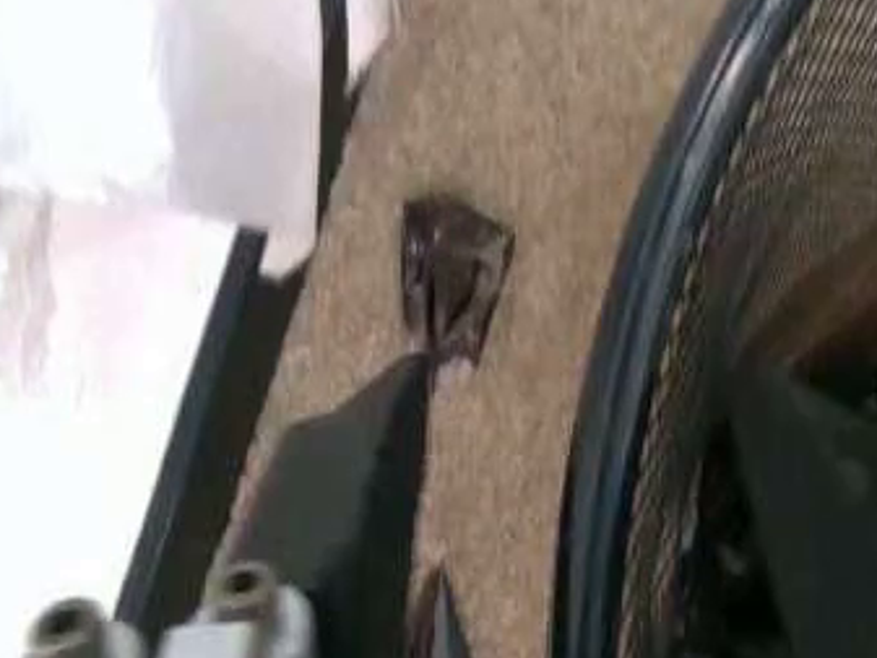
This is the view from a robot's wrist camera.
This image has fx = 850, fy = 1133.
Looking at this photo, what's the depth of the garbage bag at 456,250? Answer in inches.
15.0 in

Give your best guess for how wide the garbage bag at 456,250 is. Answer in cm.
4.6 cm

